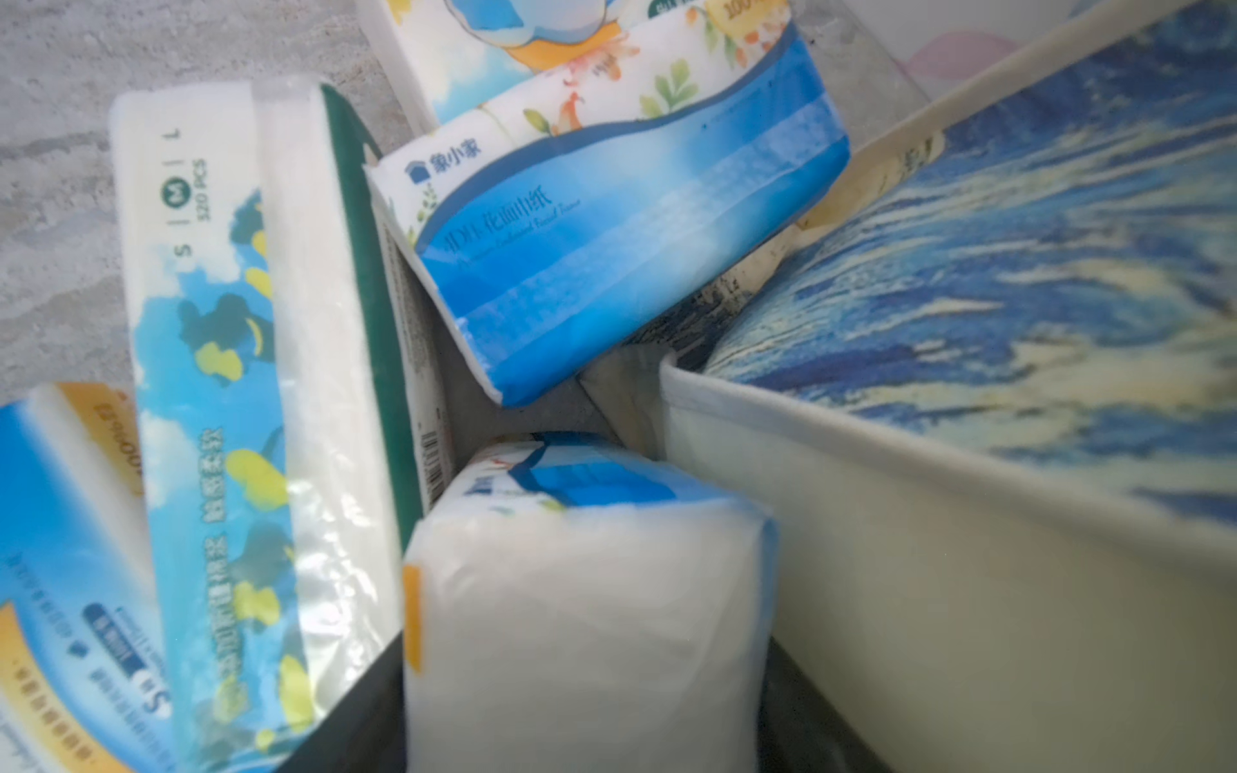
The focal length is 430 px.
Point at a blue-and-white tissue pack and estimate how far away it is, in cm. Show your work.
Position in the image: (594, 191)
Edge pixels: (430, 295), (816, 69)
Size in pixels = sqrt((816 - 430)^2 + (295 - 69)^2) = 447 px
Actual size ≈ 13.0 cm
Distance = focal length * actual size / size in pixels = 430 * 13.0 / 447 = 12.5 cm
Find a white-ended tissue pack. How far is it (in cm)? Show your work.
Position in the image: (590, 572)
Edge pixels: (406, 602), (773, 602)
Size in pixels = 773 - 406 = 367 px
Actual size ≈ 5.6 cm
Distance = focal length * actual size / size in pixels = 430 * 5.6 / 367 = 6.6 cm
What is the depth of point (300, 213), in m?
0.10
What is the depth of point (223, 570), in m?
0.09
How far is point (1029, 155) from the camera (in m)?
0.10
